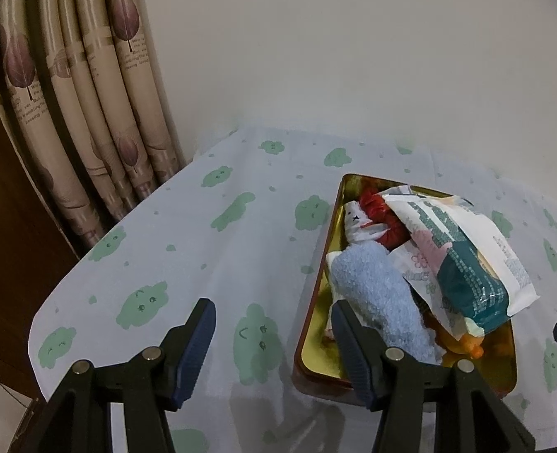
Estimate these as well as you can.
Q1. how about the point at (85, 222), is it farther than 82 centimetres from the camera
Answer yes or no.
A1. No.

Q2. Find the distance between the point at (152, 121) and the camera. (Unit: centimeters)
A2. 59.1 centimetres.

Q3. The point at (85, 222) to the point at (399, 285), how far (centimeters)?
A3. 66.5 centimetres.

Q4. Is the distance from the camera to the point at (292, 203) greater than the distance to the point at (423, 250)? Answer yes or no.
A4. Yes.

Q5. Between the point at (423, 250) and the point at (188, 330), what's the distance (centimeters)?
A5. 16.2 centimetres.

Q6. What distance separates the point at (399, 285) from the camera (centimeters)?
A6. 14.6 centimetres.

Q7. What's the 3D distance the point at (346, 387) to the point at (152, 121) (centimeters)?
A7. 71.4 centimetres.

